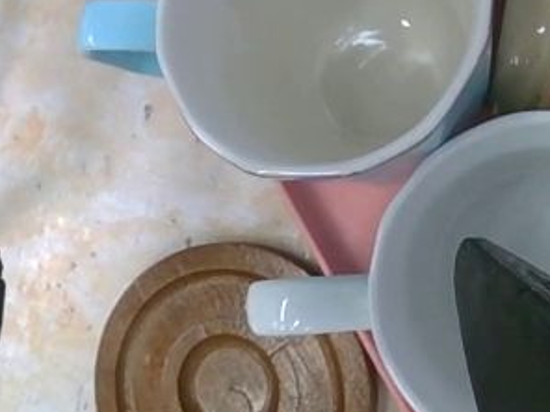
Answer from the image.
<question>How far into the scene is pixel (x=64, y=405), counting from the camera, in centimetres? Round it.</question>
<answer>~34 centimetres.</answer>
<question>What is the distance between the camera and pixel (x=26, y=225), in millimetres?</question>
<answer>~344 millimetres.</answer>
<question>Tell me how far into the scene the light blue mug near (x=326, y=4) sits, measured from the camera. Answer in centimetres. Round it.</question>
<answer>~26 centimetres.</answer>
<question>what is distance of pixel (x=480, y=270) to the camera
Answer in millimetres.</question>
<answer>~136 millimetres.</answer>
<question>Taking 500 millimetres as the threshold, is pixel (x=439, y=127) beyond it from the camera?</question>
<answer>No.</answer>
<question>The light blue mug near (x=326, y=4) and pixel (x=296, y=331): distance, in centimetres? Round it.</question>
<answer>~11 centimetres.</answer>
